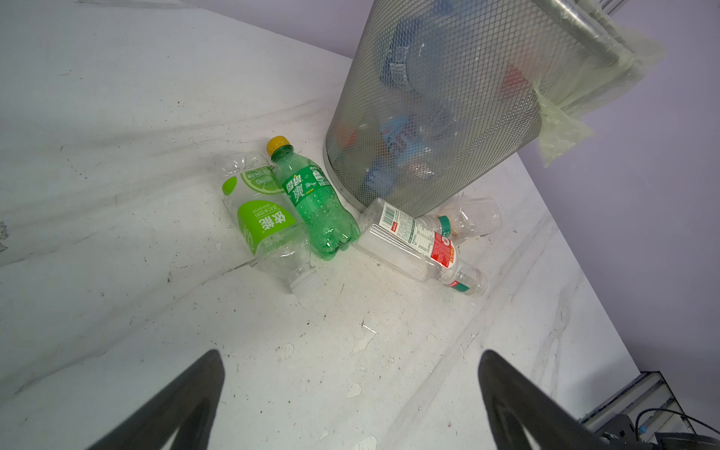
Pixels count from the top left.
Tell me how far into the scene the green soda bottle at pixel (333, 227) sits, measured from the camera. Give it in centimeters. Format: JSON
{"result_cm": 29.2}
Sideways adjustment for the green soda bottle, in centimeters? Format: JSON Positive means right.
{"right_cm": -1.9}
